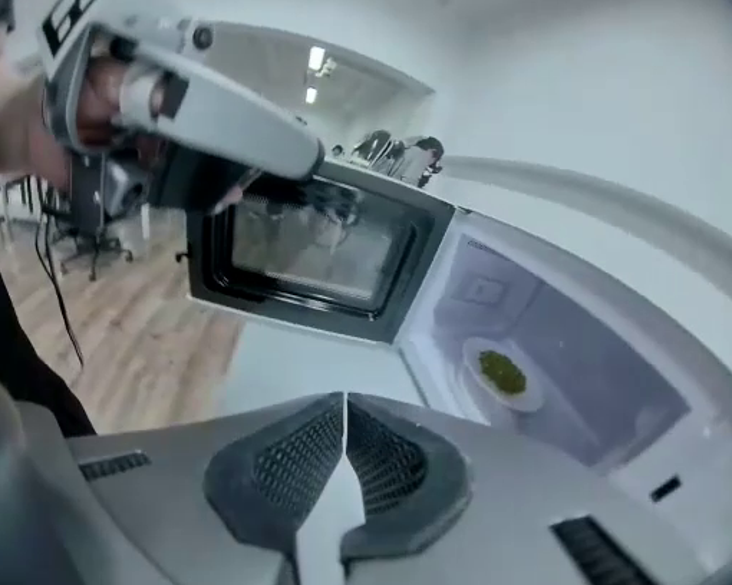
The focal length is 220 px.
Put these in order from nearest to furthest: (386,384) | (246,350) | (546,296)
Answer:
(246,350), (386,384), (546,296)

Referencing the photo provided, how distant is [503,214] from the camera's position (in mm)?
1360

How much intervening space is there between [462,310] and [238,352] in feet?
1.242

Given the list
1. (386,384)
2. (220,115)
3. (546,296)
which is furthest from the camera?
(546,296)

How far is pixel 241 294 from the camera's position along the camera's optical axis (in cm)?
29.9

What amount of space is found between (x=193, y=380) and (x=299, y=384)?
1.050m

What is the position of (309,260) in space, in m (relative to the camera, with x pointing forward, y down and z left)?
(0.298, -0.046, 0.080)

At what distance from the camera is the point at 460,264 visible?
0.992ft

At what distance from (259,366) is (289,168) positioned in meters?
0.255

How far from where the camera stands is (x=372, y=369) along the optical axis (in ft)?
1.076

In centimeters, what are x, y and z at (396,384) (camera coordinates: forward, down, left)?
(31.6, 14.1, -4.8)

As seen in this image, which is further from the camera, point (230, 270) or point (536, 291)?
point (536, 291)

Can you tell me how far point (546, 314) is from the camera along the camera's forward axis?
368 millimetres

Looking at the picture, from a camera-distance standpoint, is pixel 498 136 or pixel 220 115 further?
pixel 498 136

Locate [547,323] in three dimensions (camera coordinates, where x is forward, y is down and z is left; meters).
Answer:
(0.361, 0.061, -0.359)

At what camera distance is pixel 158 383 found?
0.758 metres

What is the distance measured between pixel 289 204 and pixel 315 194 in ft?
0.120

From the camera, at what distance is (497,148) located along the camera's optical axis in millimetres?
1254

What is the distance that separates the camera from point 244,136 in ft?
0.250

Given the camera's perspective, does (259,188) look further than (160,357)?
No

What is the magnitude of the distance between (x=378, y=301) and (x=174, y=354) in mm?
1271

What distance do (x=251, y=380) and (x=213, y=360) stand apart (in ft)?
3.501

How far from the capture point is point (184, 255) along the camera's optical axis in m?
0.251
